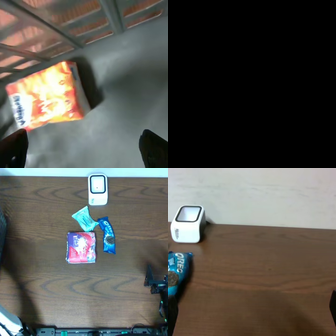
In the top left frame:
Q: What forward distance along the tool axis separates the fingertips from the glossy orange packet at pixel 46,101 in cm? Answer in JSON.
A: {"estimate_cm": 4.8}
Q: Must the end effector translate rightward to align with the glossy orange packet at pixel 46,101? Answer in JSON.
A: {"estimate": false}
